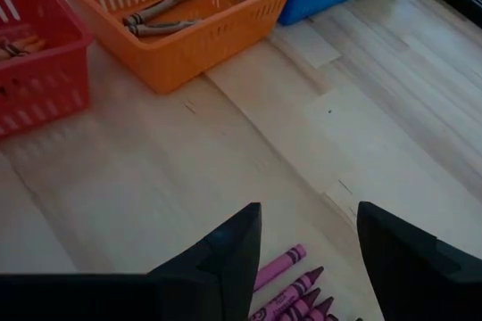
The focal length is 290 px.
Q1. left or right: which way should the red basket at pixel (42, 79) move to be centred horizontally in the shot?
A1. right

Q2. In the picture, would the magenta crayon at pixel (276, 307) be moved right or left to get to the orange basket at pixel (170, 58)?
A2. left

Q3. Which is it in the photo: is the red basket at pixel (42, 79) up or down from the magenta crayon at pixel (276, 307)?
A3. up

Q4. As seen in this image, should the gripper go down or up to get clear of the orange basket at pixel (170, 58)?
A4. down

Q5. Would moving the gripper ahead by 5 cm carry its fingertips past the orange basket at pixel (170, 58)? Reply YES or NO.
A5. NO.

